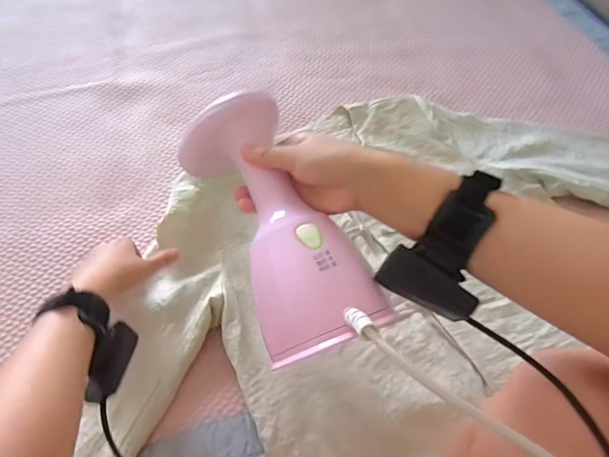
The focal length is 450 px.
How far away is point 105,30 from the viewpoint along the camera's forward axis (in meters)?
0.82

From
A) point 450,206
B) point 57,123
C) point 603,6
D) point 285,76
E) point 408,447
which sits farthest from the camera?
point 603,6

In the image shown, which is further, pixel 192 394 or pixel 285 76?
pixel 285 76

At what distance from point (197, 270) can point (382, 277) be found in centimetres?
29.1

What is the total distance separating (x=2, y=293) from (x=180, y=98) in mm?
390

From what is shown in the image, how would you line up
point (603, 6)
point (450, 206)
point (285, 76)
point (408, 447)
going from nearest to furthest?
point (450, 206)
point (408, 447)
point (285, 76)
point (603, 6)

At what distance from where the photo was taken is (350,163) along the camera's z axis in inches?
13.21

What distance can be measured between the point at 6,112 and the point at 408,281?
0.71 metres

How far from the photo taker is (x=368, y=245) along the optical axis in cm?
57.6

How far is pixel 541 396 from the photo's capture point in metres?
0.33

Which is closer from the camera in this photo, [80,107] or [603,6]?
[80,107]

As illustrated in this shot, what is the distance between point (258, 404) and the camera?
449mm

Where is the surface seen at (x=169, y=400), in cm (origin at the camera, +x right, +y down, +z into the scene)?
(-14.1, 17.9, 46.2)

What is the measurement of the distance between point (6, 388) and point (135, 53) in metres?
0.69

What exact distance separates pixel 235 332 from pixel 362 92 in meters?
0.47

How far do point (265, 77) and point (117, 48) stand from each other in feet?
0.93

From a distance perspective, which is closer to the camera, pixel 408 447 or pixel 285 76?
pixel 408 447

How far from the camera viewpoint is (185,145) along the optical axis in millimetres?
452

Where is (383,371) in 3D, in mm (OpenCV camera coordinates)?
(83, 153, 488)

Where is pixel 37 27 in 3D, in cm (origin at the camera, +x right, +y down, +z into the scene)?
(-50.4, -38.0, 81.1)

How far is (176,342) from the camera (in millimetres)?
485

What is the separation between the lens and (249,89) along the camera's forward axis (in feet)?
2.47

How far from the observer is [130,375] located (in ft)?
1.52
